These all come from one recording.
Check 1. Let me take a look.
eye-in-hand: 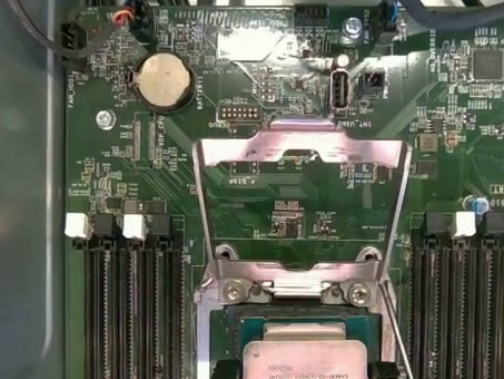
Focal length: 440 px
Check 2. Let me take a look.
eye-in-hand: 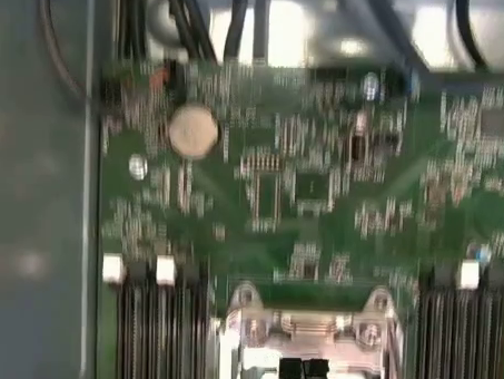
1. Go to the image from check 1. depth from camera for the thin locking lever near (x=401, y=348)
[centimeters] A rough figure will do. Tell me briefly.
The range from the camera to the thin locking lever near (x=401, y=348) is 16 cm.
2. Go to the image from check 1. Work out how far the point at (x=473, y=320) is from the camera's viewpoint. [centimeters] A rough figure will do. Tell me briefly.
The distance between the lens and the point at (x=473, y=320) is 16 cm.
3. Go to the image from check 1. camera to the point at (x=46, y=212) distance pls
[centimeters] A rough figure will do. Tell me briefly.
The point at (x=46, y=212) lies at roughly 17 cm from the camera.
